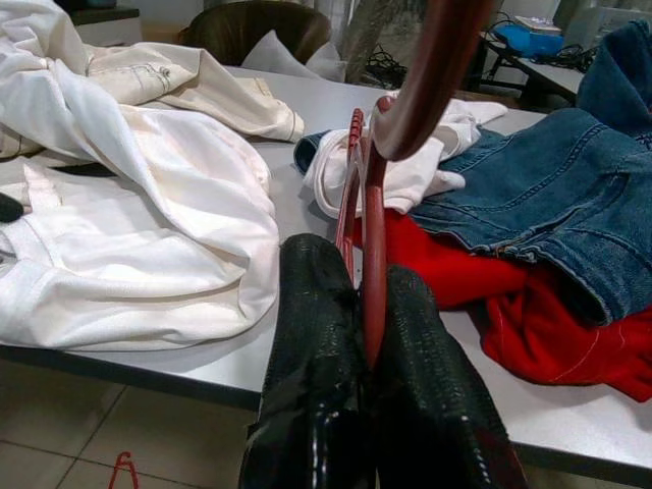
**Question:** What's the distance from my viewpoint to the spot at pixel (69, 93) (metres)? Use a full sentence.
**Answer:** The distance from the camera to the spot at pixel (69, 93) is 0.314 m.

**Question:** how far away is the spot at pixel (204, 237) from the camera in this shot
Report lengths in metres. Use a full sentence.
**Answer:** Along the camera's viewing axis, the spot at pixel (204, 237) is 0.258 m out.

**Question:** So how far away from us is the spot at pixel (536, 437) in this picture (metres)? Use a full sentence.
**Answer:** The distance between the lens and the spot at pixel (536, 437) is 0.209 m.

**Question:** Estimate the distance that separates the spot at pixel (514, 342) and the spot at pixel (448, 220). Report lengths in metres. Use a full sentence.
**Answer:** distance from the spot at pixel (514, 342) to the spot at pixel (448, 220) is roughly 0.108 m

**Question:** i need the depth for the spot at pixel (577, 438)
Report lengths in metres. Use a full sentence.
**Answer:** The spot at pixel (577, 438) appears at a camera distance of 0.211 m.

**Question:** Which is the far one, the spot at pixel (514, 342) or the spot at pixel (416, 260)? Use a full sentence.
**Answer:** Between the spot at pixel (514, 342) and the spot at pixel (416, 260), the object deeper in the scene is the spot at pixel (416, 260).

